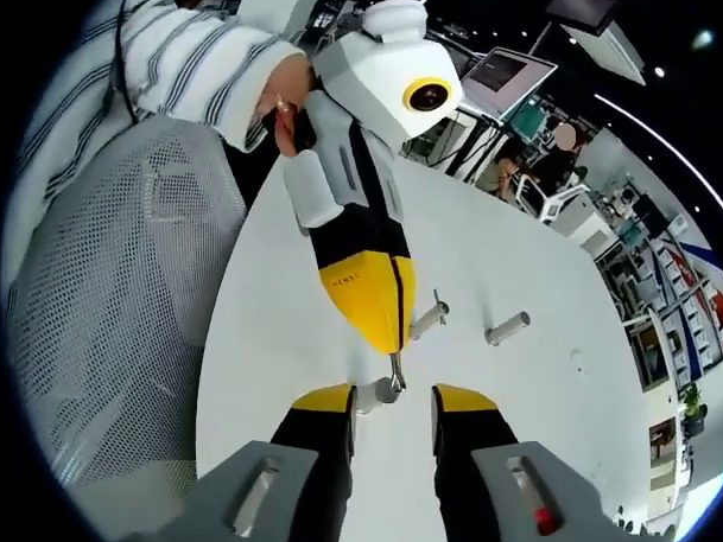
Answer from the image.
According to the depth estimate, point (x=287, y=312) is 235mm from the camera.
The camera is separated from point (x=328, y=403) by 88mm.
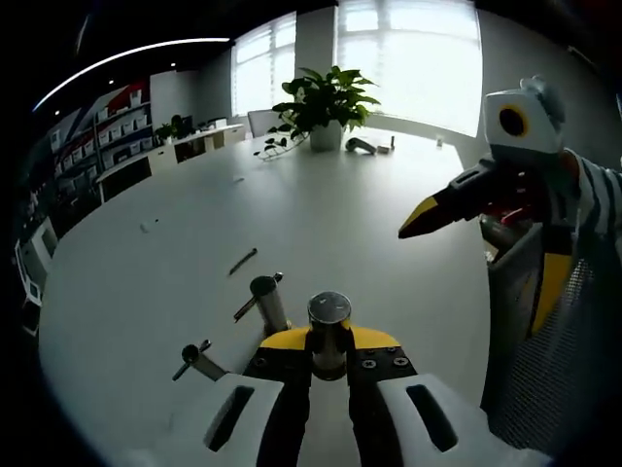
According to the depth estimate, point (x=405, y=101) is 1784mm from the camera.
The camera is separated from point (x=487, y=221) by 882mm.
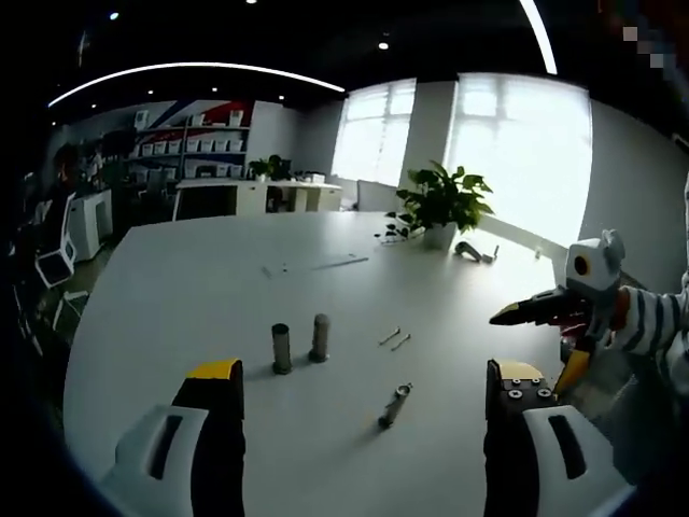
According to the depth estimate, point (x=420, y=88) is 2439mm from the camera.
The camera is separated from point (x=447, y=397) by 237mm.
